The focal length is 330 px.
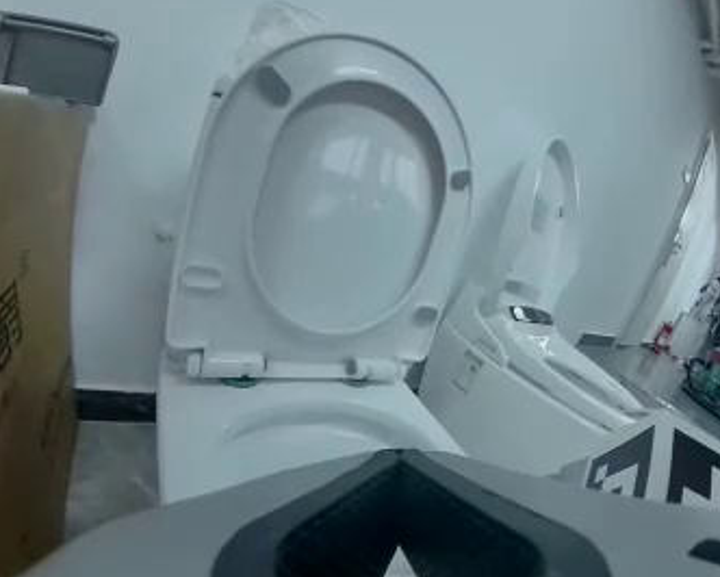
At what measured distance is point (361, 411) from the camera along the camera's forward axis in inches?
17.31

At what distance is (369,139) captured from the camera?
1.197 feet

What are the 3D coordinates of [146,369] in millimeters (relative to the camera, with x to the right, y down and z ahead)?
(-460, 173, 640)

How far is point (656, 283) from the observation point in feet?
6.745

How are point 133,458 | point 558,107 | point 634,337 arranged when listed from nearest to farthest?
point 133,458
point 558,107
point 634,337

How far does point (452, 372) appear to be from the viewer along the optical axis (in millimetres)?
829

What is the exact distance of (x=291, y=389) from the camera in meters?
0.410

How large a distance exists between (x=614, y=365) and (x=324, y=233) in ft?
7.304

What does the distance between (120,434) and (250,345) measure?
542mm

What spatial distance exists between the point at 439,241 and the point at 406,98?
0.629ft

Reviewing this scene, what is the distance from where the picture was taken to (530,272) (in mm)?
919

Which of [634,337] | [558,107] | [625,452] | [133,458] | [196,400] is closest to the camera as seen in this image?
[625,452]

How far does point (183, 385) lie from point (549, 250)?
1.045 meters

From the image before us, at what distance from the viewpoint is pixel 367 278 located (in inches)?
16.48

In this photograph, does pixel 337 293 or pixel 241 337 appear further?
pixel 337 293

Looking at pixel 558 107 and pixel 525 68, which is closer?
pixel 525 68

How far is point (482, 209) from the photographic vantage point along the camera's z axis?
34.33 inches

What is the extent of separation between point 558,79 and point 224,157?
102.9cm

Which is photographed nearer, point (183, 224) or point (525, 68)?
point (183, 224)

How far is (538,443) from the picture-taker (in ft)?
2.082

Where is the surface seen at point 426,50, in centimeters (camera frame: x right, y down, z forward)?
(13.5, -52.2, 61.6)

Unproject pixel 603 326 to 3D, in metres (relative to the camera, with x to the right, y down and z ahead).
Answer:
(1.596, 0.254, 1.811)

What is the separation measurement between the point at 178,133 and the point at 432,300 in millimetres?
506
